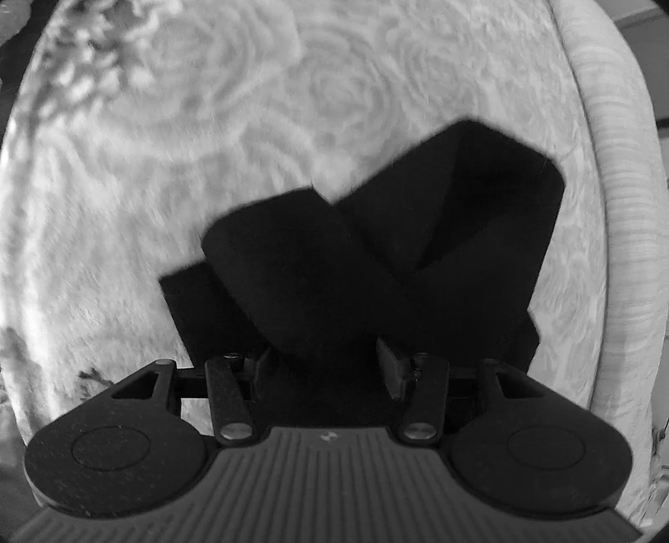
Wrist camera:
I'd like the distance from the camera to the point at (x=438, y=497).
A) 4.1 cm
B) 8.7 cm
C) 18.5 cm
A) 4.1 cm
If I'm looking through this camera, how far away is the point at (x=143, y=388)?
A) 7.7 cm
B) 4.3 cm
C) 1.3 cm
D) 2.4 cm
A) 7.7 cm
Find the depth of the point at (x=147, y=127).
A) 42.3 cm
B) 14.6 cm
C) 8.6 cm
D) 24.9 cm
B) 14.6 cm
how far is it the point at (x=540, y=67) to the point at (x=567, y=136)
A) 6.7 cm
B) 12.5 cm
B) 12.5 cm
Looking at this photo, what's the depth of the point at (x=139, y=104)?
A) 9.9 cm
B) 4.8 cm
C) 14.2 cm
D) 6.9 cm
C) 14.2 cm
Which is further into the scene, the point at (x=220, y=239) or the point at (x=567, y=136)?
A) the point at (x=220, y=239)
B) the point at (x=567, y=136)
B) the point at (x=567, y=136)
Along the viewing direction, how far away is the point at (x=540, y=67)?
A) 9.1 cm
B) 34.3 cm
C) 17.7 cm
B) 34.3 cm
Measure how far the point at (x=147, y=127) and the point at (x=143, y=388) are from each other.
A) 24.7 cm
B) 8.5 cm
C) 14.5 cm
C) 14.5 cm
